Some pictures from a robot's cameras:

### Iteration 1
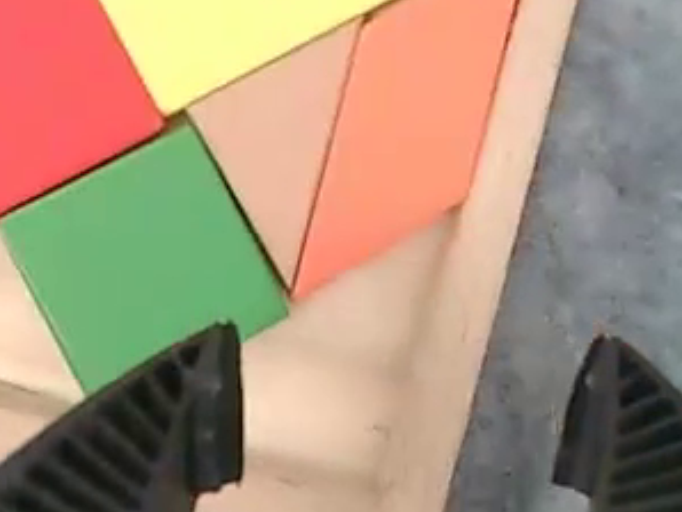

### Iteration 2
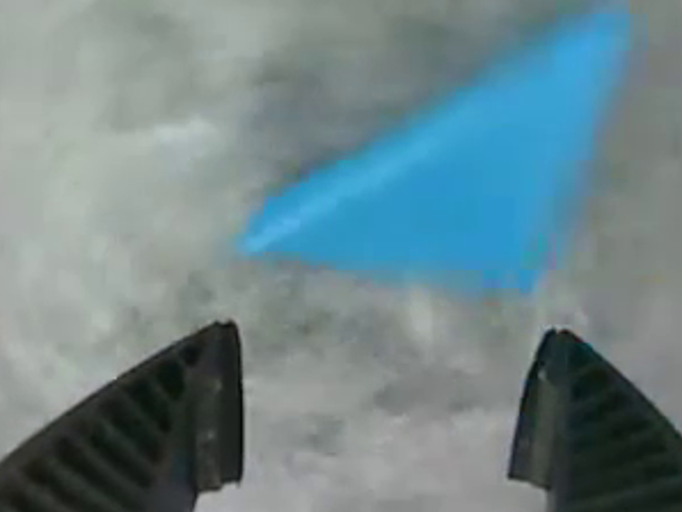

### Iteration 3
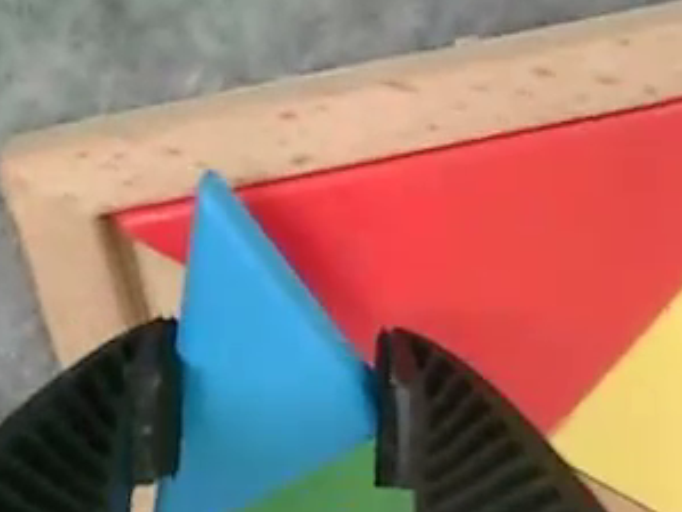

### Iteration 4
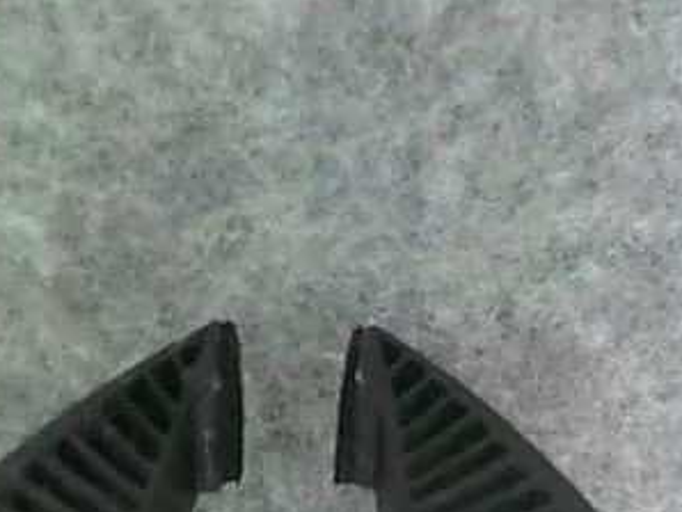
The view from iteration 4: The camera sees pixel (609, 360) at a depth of 137 millimetres.
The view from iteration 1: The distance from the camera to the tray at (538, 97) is 188 millimetres.
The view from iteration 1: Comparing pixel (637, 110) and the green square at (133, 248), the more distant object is pixel (637, 110).
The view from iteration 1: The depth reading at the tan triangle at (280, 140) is 177 millimetres.
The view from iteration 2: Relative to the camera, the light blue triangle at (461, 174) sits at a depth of 113 millimetres.
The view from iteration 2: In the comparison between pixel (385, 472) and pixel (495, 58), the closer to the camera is pixel (495, 58).
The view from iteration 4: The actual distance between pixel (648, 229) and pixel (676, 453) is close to 30 millimetres.
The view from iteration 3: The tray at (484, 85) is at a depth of 142 millimetres.
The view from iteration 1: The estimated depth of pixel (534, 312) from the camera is 194 millimetres.
